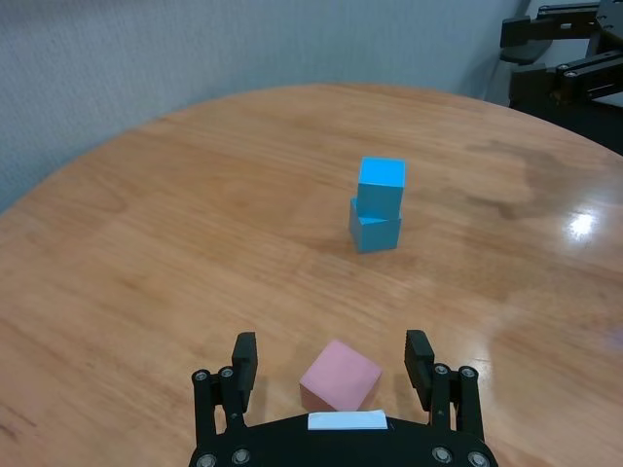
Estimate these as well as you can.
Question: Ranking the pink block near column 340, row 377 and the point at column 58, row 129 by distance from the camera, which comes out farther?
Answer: The point at column 58, row 129

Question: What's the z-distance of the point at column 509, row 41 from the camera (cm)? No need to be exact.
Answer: Roughly 28 centimetres

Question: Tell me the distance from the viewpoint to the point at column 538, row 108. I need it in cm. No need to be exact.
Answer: Roughly 109 centimetres

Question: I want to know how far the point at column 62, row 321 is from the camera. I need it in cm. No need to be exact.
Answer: Roughly 25 centimetres

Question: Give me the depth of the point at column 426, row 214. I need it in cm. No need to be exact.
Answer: Roughly 31 centimetres

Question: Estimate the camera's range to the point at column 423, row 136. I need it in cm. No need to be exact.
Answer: Roughly 40 centimetres

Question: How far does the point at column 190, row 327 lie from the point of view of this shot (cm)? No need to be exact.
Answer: Roughly 24 centimetres

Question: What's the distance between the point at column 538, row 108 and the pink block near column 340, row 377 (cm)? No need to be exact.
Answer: Roughly 120 centimetres

